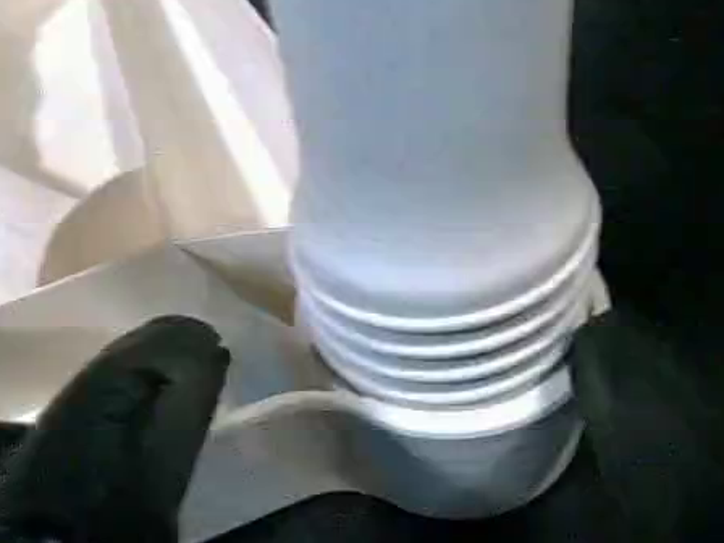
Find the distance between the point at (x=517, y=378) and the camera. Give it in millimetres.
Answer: I'd say 97 millimetres.
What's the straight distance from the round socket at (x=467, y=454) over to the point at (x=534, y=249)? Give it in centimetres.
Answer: 3.6 centimetres
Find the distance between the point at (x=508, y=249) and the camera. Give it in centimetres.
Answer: Close to 8.5 centimetres.
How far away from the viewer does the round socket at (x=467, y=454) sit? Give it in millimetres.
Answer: The depth is 101 millimetres.
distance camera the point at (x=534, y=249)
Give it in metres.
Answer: I'd say 0.087 metres.
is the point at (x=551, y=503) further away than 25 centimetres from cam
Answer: no
